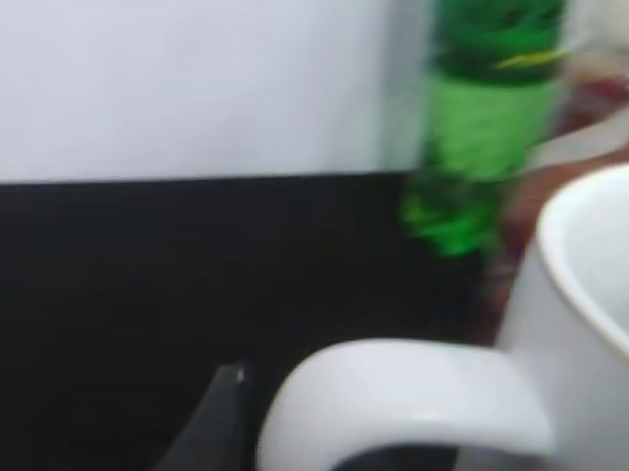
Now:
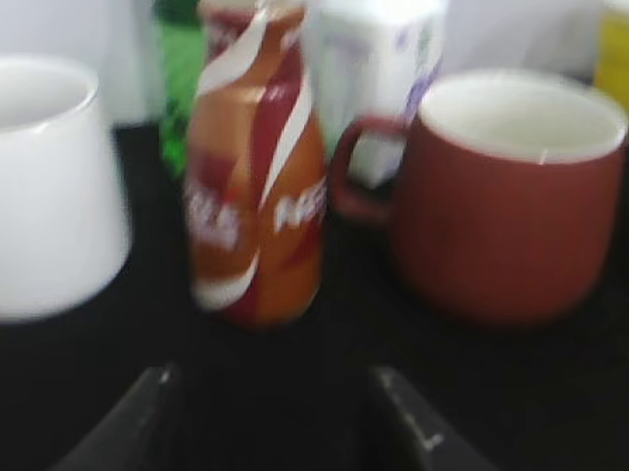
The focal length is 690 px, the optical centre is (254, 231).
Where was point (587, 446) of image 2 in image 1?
out of view
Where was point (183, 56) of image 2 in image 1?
[460, 113]
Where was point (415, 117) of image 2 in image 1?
out of view
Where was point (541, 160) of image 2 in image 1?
out of view
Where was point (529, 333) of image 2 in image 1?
out of view
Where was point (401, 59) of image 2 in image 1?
out of view
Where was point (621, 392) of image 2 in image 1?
out of view
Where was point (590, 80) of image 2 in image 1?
out of view
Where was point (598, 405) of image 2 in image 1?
out of view
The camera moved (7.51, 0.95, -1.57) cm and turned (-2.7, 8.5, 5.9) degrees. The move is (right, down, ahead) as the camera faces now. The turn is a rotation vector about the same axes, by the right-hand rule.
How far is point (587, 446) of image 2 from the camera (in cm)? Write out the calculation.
Same point in image 1: out of view, so can't triangulate
Estimated depth ~ 23.8 cm
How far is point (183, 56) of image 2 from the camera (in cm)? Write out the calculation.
Same point in image 1: (460, 113)
Lens distortion: small
Corrected for the turn = (460, 113) rotated by (2.7, -8.5, -5.9) degrees = (340, 68)
Parallax in x = 340 - 183 = 157 px
Pixels from centre = 340 - 254 = 86 px
Depth = (focal length * move right - pixels from centre * move ahead) / parallax = (690 * 7.51 - 86 * (-1.57)) / 157 = (5181.9 - (-135.02)) / 157 = 5316.92 / 157 = 33.9 cm
